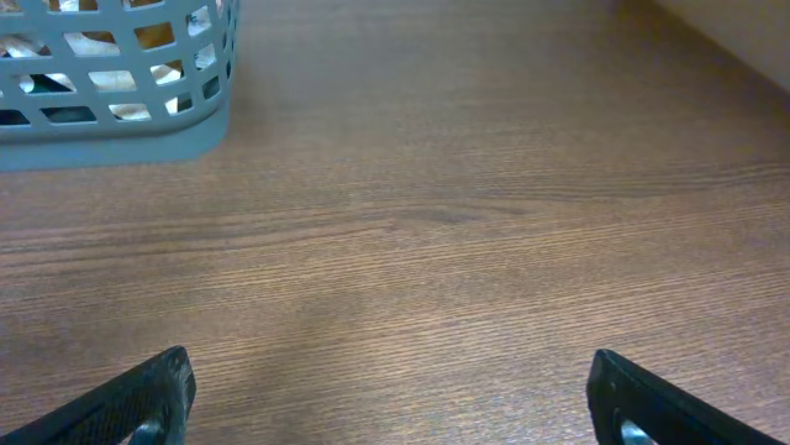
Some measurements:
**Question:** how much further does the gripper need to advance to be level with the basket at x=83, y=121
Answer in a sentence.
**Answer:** The gripper's remaining advance to be level with the basket at x=83, y=121 is 7.1in.

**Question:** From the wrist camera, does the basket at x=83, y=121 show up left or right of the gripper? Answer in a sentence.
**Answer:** The basket at x=83, y=121 lies to the gripper's left.

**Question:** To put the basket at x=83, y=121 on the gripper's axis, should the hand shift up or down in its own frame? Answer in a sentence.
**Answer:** In the gripper frame, the vertical direction toward the basket at x=83, y=121 is up.

